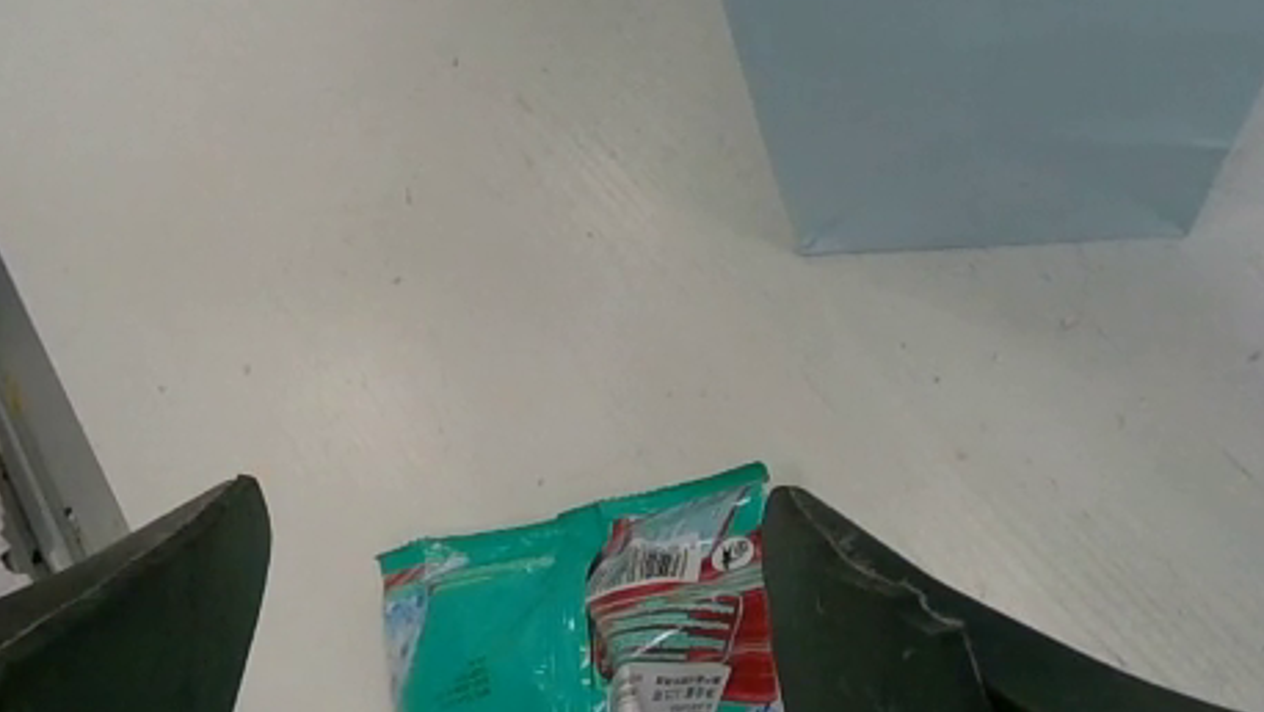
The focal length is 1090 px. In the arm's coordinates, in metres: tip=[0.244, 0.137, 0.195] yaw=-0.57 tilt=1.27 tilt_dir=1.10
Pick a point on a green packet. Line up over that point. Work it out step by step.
Green packet: pixel (586, 685)
Where the gripper would land: (703, 648)
Gap right in the image ≈ -0.032 m
Gap up in the image ≈ -0.009 m
Image right, in the arm's axes = (cos(yaw), sin(yaw)) = (cos(-0.57), sin(-0.57)) = (0.842, -0.540)
Image up, in the arm's axes = (-sin(yaw), cos(yaw)) = (0.540, 0.842)
Move = gap right × image right + gap up × image up = -0.032 × (0.842, -0.540) + (-0.009) × (0.540, 0.842) = (-0.032, 0.010) m
Target = tip + move = (0.244, 0.137) + (-0.032, 0.010) = (0.212, 0.147) m
Distance to move = √((-0.032)² + 0.010²) = 0.034 m
Already lined up (within 0.02 m)? 0.034 ≥ 0.02, so no
